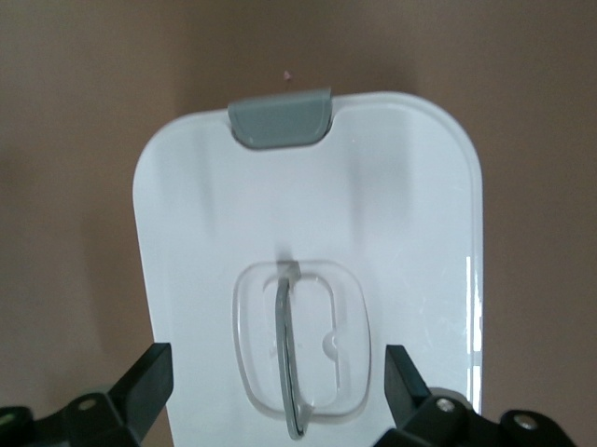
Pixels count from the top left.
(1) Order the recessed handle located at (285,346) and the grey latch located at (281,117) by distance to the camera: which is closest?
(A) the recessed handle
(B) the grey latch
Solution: (B)
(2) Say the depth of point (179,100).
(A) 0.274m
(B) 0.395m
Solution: (B)
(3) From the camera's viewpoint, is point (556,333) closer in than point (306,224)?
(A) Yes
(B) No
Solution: (B)
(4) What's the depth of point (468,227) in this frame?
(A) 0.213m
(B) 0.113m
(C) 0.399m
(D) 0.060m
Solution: (A)
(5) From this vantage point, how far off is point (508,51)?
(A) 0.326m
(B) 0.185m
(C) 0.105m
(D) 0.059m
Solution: (A)
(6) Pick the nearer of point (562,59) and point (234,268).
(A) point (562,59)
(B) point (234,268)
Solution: (B)
